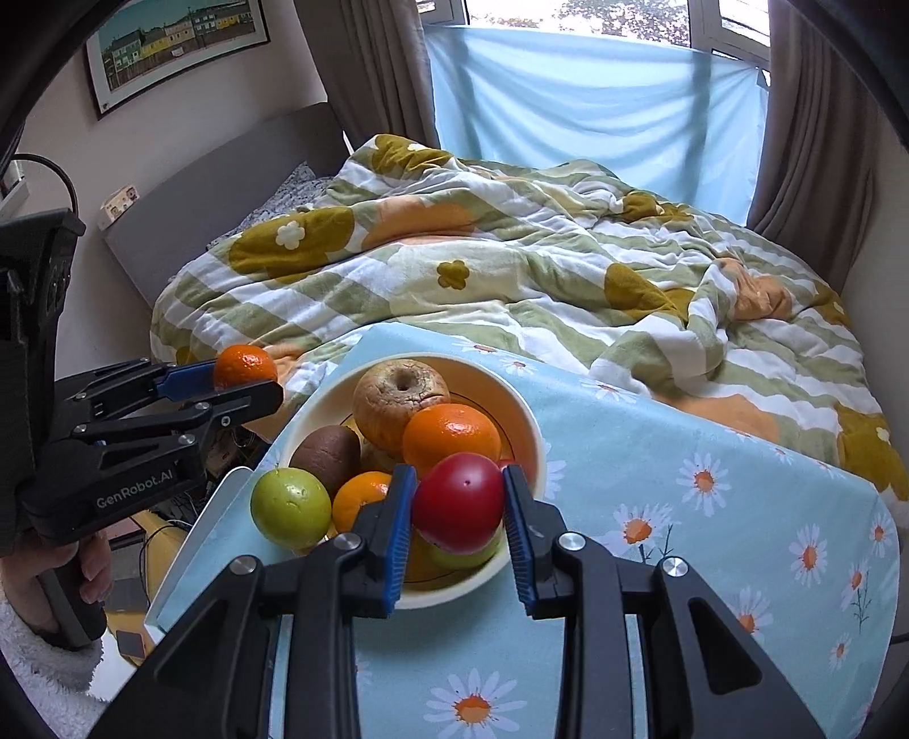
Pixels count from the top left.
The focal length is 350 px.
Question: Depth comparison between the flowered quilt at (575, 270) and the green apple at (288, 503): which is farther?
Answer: The flowered quilt

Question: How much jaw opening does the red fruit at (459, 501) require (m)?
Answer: Approximately 0.028 meters

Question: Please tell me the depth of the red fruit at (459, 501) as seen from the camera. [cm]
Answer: Approximately 10.2 centimeters

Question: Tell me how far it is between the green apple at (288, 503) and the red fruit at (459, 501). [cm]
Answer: Approximately 13.2 centimeters

